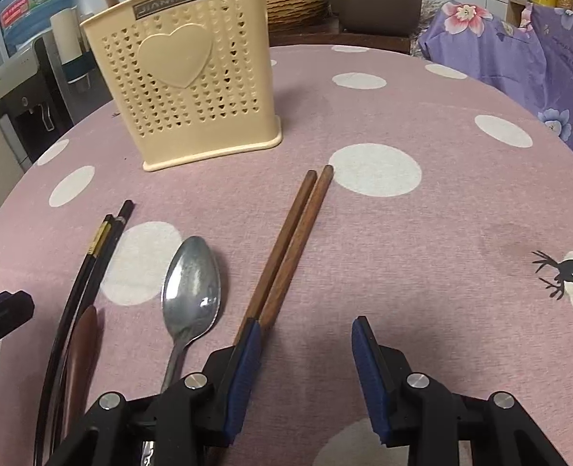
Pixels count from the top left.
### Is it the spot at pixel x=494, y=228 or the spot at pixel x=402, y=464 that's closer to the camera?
spot at pixel x=402, y=464

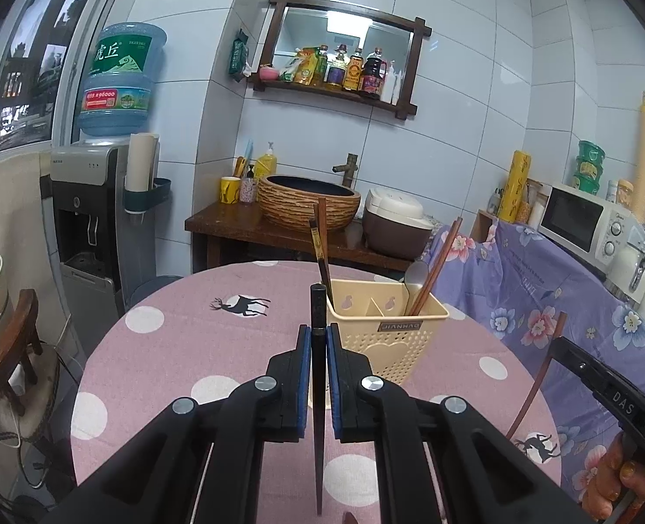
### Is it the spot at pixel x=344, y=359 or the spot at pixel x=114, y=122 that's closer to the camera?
spot at pixel x=344, y=359

